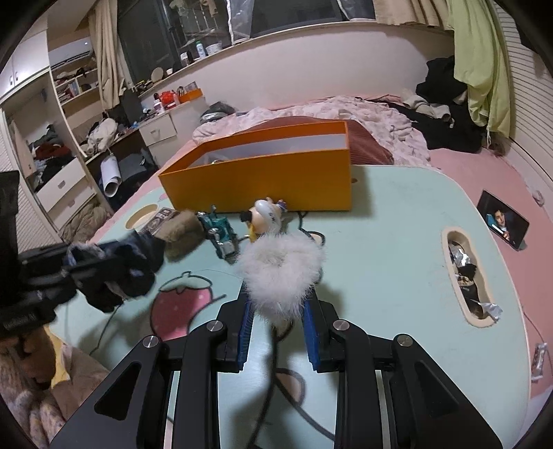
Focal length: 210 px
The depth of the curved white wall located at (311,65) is 99.5 cm.
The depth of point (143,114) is 142.3 cm.
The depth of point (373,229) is 18.5 cm.
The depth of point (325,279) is 15.9 cm.
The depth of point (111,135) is 128.8 cm.
